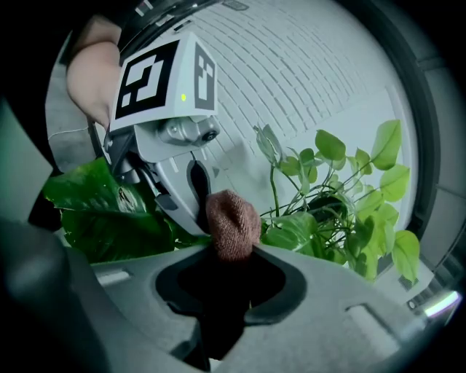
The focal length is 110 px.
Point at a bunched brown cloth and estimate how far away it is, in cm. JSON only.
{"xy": [231, 226], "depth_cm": 6.9}
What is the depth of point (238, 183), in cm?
62.0
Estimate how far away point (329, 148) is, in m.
0.25
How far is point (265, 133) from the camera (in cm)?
33.7
